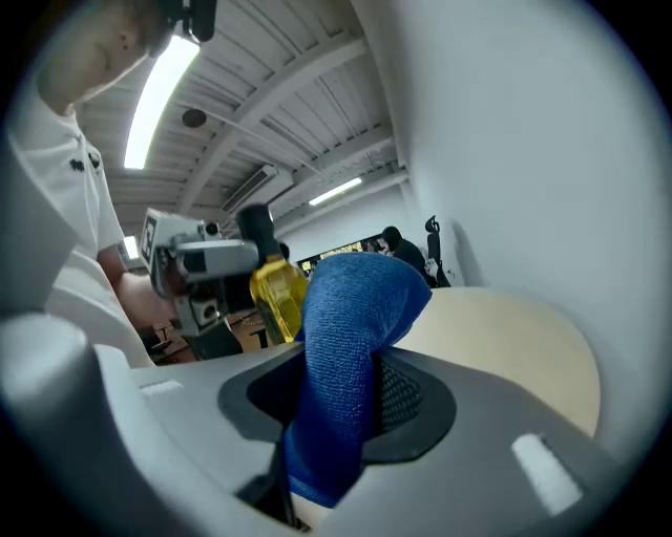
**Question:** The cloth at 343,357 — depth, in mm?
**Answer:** 73 mm or so.

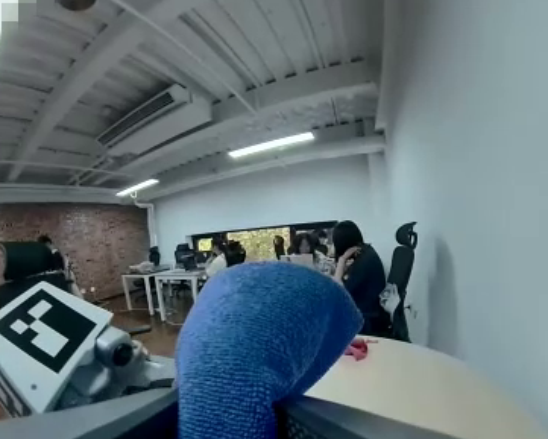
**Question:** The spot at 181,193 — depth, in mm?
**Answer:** 5021 mm or so.

